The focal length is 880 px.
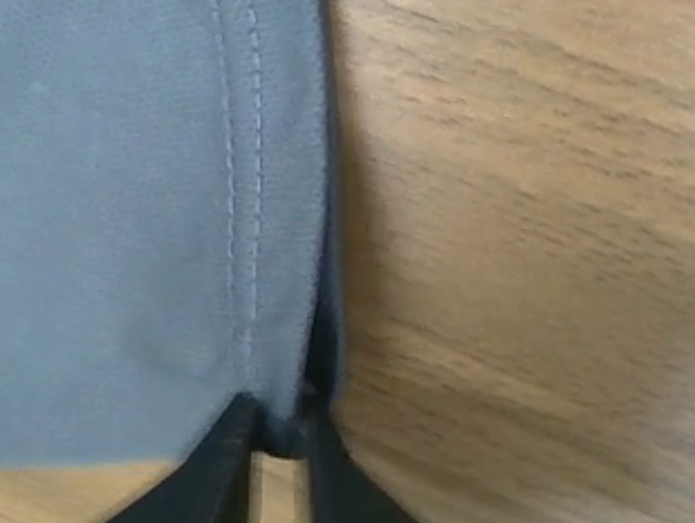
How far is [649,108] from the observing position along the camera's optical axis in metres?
0.128

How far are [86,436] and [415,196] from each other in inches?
3.38

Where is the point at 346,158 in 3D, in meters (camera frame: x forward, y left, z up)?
(0.143, 0.000, 0.017)

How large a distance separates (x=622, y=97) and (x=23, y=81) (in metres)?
0.101

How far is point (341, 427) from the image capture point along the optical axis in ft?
0.519

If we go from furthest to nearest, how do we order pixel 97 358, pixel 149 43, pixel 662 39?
pixel 97 358
pixel 149 43
pixel 662 39

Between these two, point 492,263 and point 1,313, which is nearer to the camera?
point 492,263

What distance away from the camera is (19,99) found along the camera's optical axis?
0.157 m

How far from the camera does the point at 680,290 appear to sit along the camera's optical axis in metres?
0.134

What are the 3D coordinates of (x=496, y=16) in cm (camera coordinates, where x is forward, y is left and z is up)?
(13.0, -2.2, 3.5)

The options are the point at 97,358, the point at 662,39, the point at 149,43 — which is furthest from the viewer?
the point at 97,358

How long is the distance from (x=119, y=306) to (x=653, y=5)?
4.07 inches

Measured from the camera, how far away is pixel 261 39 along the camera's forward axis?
5.52 inches

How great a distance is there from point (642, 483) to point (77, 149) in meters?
0.113

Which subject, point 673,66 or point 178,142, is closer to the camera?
point 673,66

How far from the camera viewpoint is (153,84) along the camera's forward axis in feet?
0.488

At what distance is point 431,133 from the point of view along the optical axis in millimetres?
138

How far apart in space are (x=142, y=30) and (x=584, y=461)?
0.337 ft

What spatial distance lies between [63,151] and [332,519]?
96 mm

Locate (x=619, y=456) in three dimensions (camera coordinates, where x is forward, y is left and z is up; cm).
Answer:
(14.5, -4.5, -3.2)

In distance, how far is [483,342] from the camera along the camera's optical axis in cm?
14.6

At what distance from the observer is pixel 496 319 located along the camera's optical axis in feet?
0.473

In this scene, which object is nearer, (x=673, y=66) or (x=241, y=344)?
(x=673, y=66)
